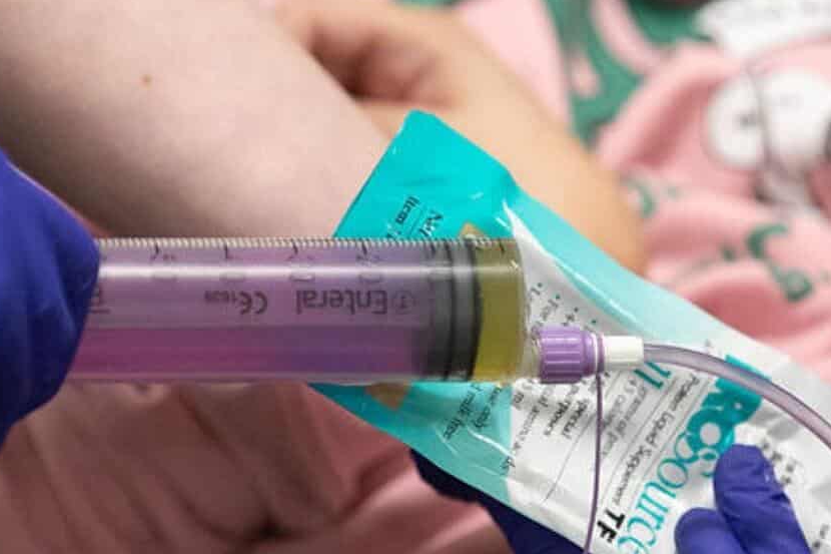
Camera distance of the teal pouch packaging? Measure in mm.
about 541 mm
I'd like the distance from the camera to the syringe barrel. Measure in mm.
about 520 mm
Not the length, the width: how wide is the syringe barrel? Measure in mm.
about 30 mm
